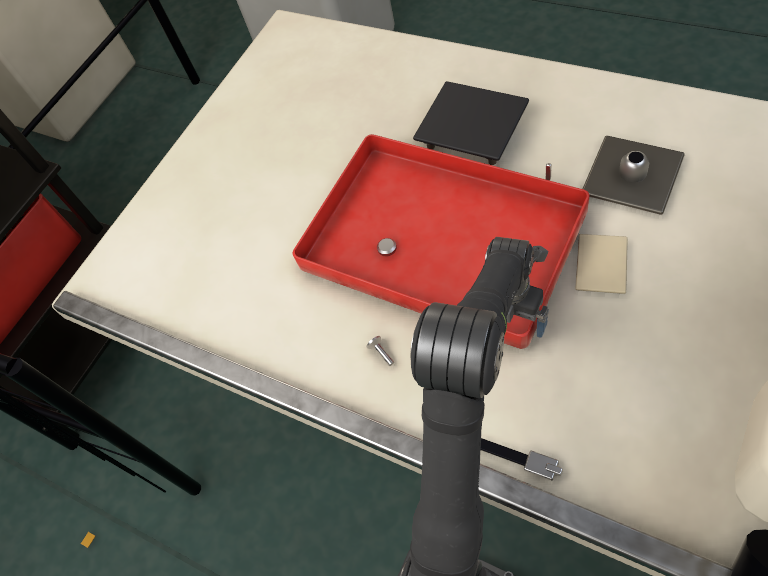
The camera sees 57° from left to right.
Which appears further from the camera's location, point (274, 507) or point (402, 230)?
point (274, 507)

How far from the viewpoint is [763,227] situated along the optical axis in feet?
4.745

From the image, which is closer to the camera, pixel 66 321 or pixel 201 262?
pixel 201 262

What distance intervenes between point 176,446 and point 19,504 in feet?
1.822

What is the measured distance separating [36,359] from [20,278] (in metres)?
0.444

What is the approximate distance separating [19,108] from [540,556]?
9.323 feet

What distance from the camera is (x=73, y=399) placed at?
1622 millimetres

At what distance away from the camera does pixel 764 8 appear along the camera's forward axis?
9.535ft

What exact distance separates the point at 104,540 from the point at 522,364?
1.573 m

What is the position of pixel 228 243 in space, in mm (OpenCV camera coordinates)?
(-371, -106, 1670)

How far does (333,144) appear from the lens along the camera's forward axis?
5.829 ft

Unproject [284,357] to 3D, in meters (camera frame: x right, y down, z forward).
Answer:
(-0.211, 0.147, 1.484)

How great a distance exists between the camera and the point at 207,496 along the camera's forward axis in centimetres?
223.9

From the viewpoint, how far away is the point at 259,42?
203.6 cm

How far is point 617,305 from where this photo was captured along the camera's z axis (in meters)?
1.413

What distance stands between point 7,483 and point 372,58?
1.860m

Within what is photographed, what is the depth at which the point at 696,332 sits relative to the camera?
135.5 centimetres

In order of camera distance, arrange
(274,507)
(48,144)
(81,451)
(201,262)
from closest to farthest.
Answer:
(201,262)
(274,507)
(81,451)
(48,144)

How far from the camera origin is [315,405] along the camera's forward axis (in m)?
1.382

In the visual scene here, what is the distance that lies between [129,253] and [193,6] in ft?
7.749

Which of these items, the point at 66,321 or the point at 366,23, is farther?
the point at 366,23

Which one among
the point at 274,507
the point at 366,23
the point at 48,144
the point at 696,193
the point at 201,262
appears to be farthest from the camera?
the point at 48,144

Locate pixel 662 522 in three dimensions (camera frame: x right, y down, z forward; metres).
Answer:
(0.474, 0.399, 1.192)
